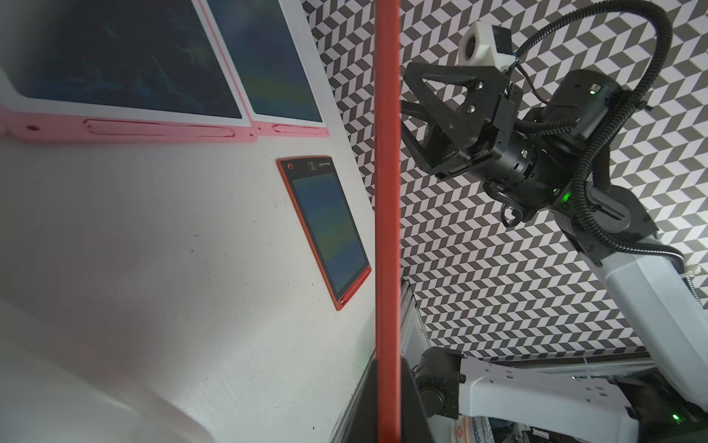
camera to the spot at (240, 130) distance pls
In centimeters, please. Roughly 30.2 cm from the viewpoint.
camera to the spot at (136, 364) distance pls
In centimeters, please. Roughly 17.4 cm from the viewpoint.
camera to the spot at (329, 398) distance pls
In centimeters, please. Roughly 33.1 cm from the viewpoint.
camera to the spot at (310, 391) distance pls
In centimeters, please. Roughly 30.4 cm from the viewpoint.
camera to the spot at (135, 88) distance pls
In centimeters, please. Roughly 20.9 cm from the viewpoint.
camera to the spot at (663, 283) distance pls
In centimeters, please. Roughly 24.1 cm from the viewpoint.
